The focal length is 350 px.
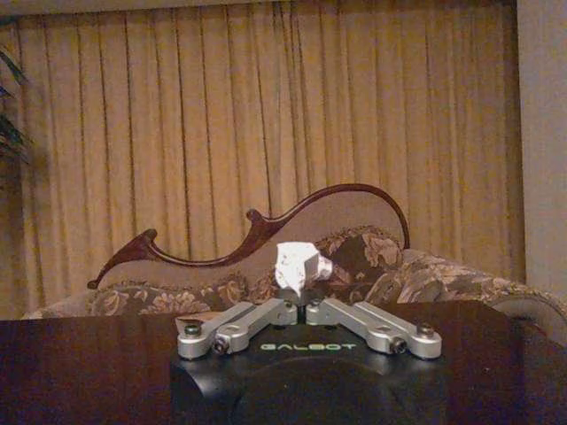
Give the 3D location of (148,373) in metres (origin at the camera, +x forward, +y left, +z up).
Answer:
(0.433, 0.166, -0.199)

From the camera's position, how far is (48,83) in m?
2.331

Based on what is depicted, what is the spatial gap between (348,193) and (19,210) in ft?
7.236

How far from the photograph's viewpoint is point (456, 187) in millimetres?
2371

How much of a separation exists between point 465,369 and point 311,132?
6.784 ft

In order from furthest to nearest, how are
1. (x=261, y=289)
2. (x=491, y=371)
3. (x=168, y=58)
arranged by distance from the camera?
1. (x=168, y=58)
2. (x=261, y=289)
3. (x=491, y=371)

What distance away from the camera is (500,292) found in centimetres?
97.2

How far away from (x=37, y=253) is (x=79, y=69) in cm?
129.1

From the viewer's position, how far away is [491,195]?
2.381m

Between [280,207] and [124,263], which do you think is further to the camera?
[280,207]

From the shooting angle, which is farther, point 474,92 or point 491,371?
point 474,92

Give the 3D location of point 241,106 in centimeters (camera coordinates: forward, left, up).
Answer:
(233.0, 26.1, 73.0)

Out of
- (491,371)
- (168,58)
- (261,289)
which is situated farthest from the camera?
(168,58)

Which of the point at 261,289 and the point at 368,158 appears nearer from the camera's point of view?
the point at 261,289

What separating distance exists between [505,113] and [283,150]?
60.72 inches

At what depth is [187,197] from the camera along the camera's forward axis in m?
2.367

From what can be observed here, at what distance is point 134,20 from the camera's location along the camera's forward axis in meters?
2.319

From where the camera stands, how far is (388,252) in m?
1.551

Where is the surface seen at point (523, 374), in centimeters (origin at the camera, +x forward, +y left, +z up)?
(38.9, -27.5, -18.0)

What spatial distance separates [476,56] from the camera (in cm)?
234.5

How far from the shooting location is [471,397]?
0.349 meters

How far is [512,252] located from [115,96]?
2.934 m

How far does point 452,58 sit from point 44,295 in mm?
3242
